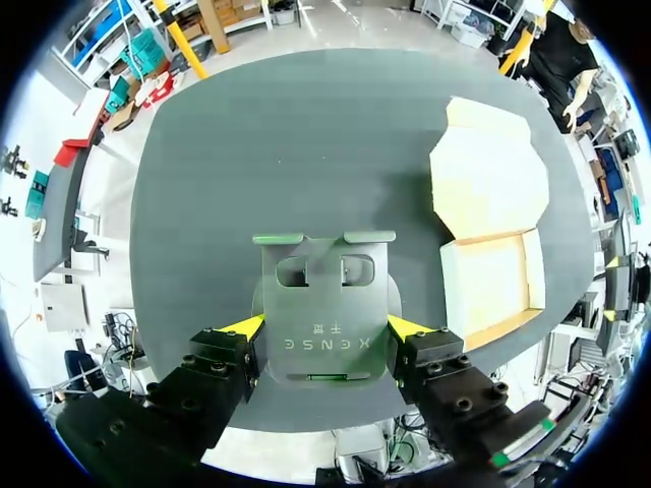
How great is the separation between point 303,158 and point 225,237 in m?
0.155

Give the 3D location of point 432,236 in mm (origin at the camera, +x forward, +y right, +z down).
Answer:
(266, 142, -3)

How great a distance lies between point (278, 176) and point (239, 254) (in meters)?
0.119

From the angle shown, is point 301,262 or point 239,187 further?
point 239,187

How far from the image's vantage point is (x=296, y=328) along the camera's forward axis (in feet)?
0.320

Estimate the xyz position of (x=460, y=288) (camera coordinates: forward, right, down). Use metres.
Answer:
(0.219, 0.161, 0.060)

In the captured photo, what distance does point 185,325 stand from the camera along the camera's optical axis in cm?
25.4

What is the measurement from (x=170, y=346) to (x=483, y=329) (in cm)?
49.6

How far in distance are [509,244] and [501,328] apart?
13.6cm

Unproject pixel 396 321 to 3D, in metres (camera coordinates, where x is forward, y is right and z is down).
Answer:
(0.097, 0.034, 0.041)

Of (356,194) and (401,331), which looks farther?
(356,194)

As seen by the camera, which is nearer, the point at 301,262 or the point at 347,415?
the point at 301,262

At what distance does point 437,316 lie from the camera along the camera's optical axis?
0.250 m

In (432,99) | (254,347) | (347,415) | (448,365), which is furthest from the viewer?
(432,99)

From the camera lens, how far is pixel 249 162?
288 millimetres

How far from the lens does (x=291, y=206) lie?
27.6 cm

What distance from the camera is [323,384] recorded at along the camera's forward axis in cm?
9.5

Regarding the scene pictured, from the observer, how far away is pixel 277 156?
288 mm

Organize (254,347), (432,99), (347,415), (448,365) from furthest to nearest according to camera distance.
(432,99), (347,415), (254,347), (448,365)

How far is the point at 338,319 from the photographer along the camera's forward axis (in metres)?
0.098

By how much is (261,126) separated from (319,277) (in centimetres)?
29.7

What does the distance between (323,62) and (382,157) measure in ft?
0.821

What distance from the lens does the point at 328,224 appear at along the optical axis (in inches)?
10.69
